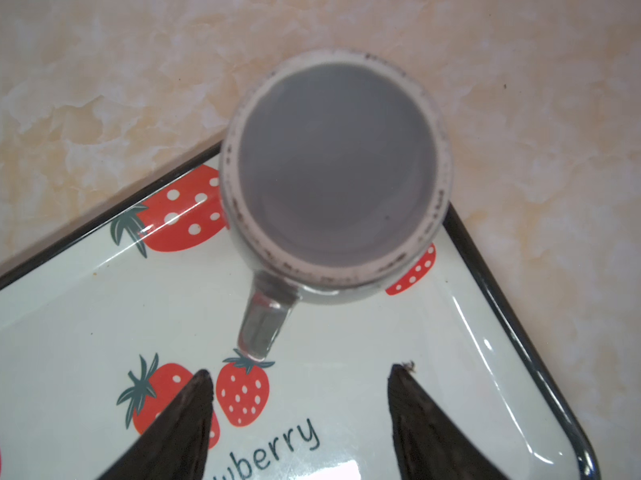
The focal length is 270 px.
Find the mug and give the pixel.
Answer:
[335,174]

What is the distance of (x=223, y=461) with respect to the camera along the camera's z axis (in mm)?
160

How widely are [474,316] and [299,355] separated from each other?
0.102 m

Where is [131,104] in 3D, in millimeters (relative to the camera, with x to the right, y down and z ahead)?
(-125, -84, 164)

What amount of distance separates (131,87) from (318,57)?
0.170 m

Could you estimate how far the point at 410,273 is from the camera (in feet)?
0.540

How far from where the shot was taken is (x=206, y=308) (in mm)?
161

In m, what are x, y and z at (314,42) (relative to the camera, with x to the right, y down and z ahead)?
(-0.005, -0.120, 0.169)

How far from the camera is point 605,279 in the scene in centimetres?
17.1

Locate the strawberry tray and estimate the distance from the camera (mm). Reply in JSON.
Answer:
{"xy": [91, 332], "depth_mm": 158}

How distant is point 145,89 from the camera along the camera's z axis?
0.541 feet

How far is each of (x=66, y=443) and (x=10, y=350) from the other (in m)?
0.065

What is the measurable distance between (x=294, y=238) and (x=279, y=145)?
2.1 cm

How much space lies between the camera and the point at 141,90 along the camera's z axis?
0.165m

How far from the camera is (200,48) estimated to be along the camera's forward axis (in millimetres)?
166

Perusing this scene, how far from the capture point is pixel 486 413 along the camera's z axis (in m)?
0.164
